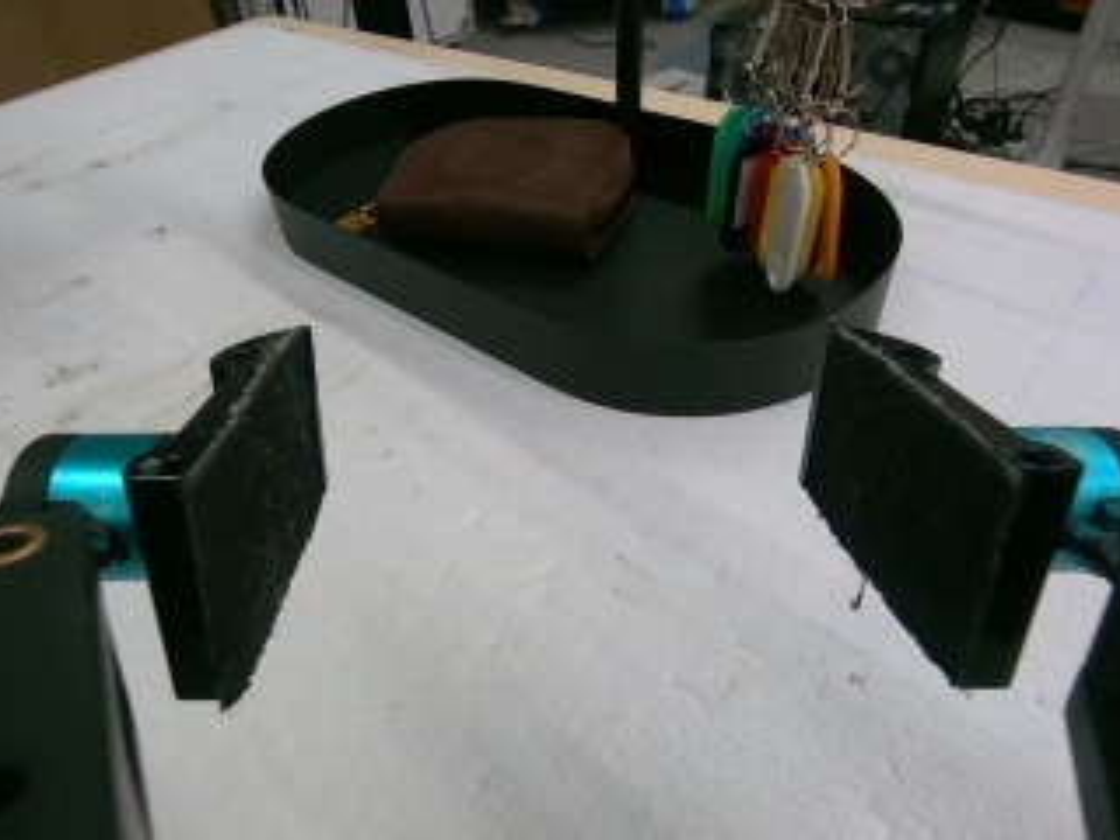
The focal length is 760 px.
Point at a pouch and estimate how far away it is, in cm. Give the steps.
Location: (516, 187)
Endpoints: (391, 172), (629, 190)
Size in the image = √((629 − 391)² + (190 − 172)²) = 239 px
Physical size ≈ 10.8 cm
Distance = focal length × physical size ÷ size in the image = 760 × 10.8 ÷ 239 = 34.3 cm
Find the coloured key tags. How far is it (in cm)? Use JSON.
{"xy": [778, 194], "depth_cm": 26.0}
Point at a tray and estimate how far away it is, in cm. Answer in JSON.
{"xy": [673, 369], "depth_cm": 23.5}
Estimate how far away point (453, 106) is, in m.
0.419
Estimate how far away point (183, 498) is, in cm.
7.3
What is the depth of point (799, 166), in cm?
25.0
